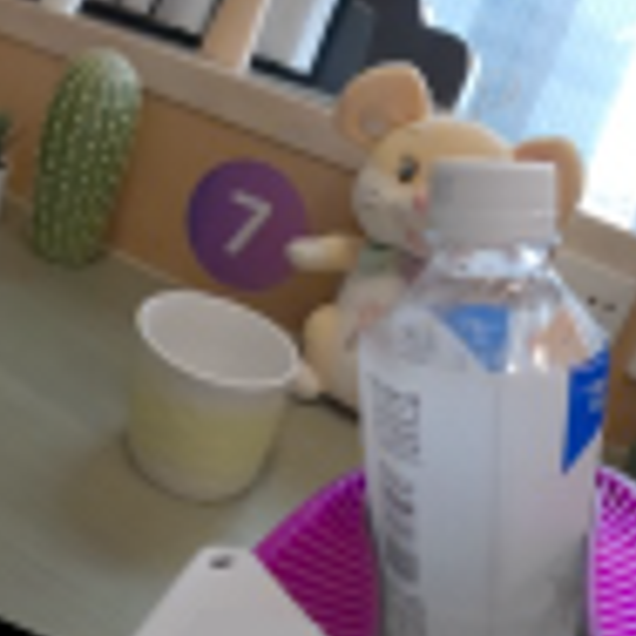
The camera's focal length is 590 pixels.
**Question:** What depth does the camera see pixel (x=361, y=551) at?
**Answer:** It's 11.3 cm away.

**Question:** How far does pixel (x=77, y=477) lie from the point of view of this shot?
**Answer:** Estimated at 29.8 cm.

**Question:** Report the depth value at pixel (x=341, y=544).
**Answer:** The camera is 11.6 cm from pixel (x=341, y=544).

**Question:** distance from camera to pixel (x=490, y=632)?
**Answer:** It's about 10.9 cm away.

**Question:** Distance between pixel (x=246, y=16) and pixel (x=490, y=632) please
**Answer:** I'd say 59.9 cm.

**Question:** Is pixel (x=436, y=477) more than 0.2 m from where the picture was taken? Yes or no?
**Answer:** no

